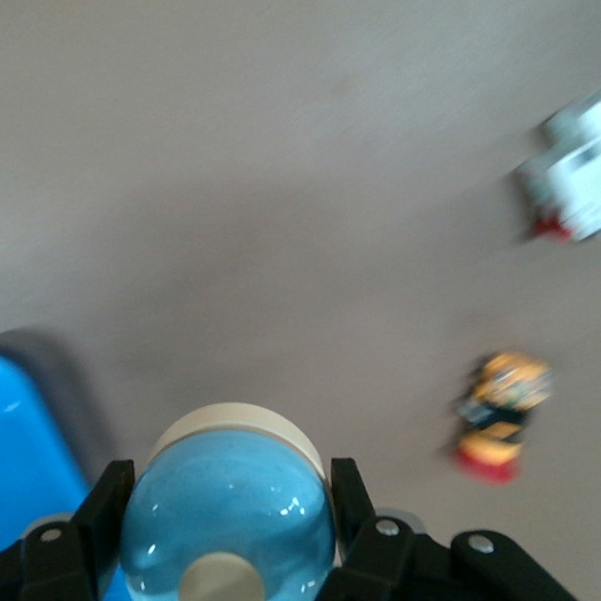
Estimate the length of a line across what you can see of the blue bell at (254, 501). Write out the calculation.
Actual size ≈ 5.5 cm
Endpoints: (129, 501), (331, 501)
Size in pixels = 331 - 129 = 202 px
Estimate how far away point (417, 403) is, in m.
0.33
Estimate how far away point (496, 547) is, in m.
0.10
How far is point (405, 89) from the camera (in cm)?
27.3
